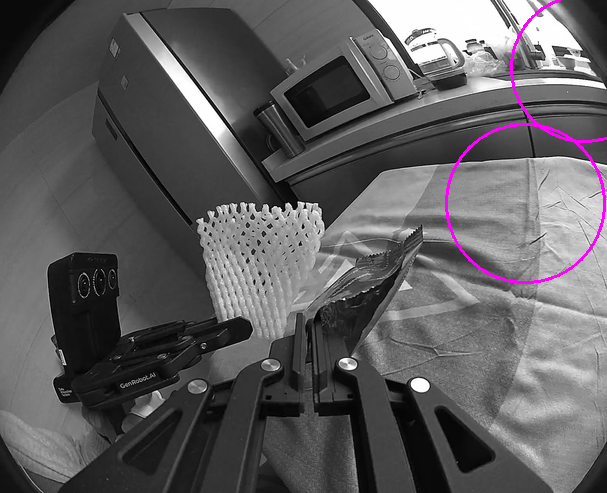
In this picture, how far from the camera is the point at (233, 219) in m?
0.187 m
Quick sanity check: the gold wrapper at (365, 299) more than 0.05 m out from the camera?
yes
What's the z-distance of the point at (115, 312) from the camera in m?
0.159 m
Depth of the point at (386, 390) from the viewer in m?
0.064 m
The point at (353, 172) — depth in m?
0.590 m
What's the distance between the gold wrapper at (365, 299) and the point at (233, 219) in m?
0.130 m
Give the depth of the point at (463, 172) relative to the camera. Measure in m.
0.266 m
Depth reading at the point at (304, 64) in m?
0.711 m
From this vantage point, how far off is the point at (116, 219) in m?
1.056 m
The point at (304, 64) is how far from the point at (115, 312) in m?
1.049 m
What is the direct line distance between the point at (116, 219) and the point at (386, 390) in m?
1.561 m
